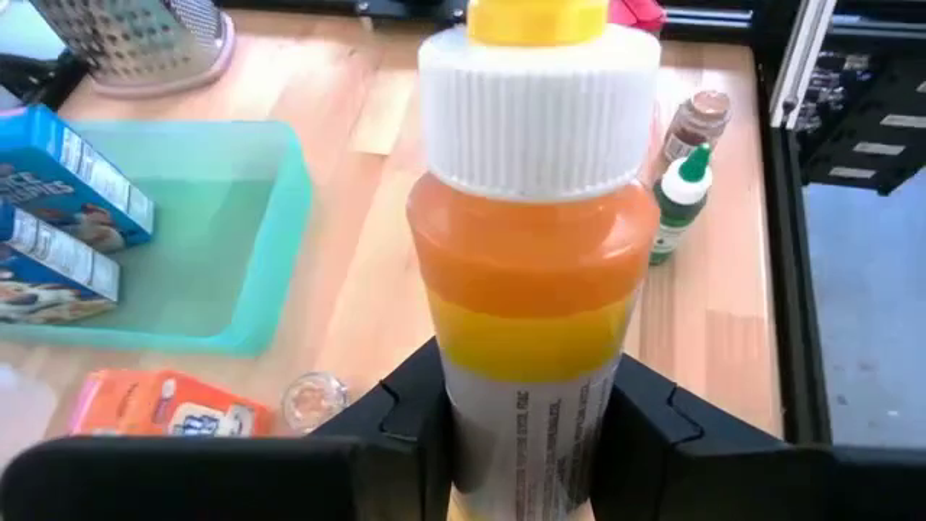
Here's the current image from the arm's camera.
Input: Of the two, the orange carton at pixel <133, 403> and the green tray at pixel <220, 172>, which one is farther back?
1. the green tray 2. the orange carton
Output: 1
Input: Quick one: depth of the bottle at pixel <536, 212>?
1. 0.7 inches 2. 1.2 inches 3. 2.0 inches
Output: 3
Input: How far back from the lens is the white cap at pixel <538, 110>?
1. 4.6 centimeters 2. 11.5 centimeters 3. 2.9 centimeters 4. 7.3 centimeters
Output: 1
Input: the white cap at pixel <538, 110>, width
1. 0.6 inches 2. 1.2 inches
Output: 1
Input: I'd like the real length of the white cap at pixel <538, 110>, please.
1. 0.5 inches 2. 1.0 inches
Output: 2
